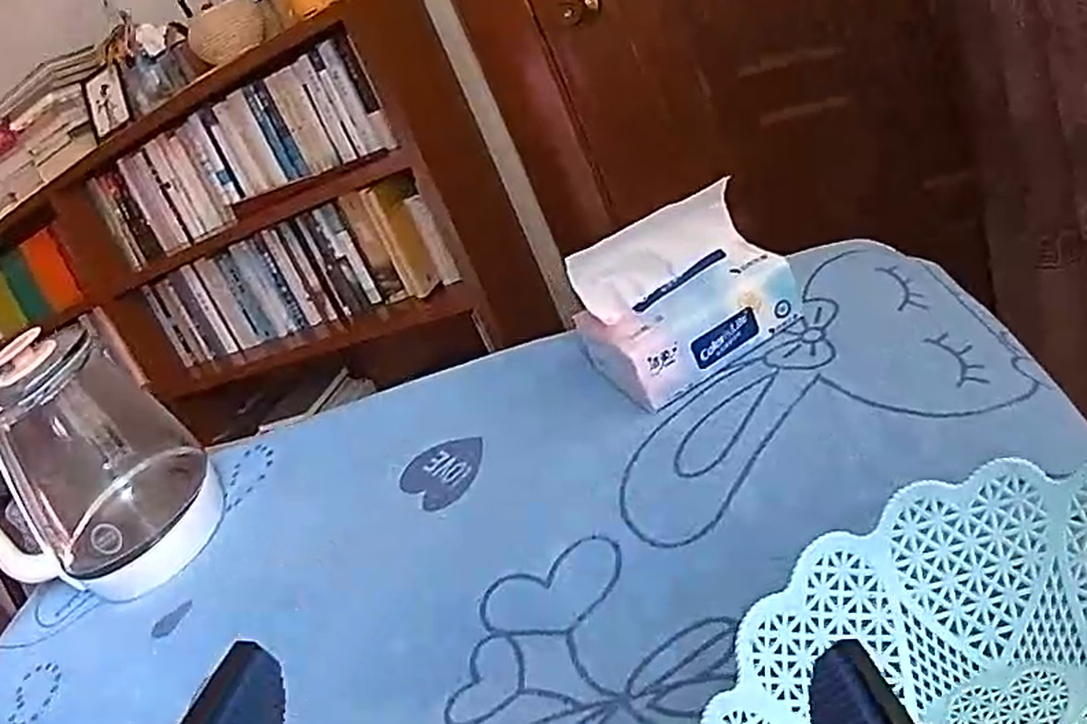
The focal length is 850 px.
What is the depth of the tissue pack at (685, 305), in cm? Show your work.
Real size ~ 10.5 cm
Edges: (634, 225), (723, 365)
Size in pixels = sqrt((723 - 634)**2 + (365 - 225)**2) = 166 px
Depth = focal length * real size / size in pixels = 850 * 10.5 / 166 = 53.8 cm
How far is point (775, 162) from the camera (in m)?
1.341
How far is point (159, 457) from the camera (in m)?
0.597
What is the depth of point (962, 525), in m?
0.296
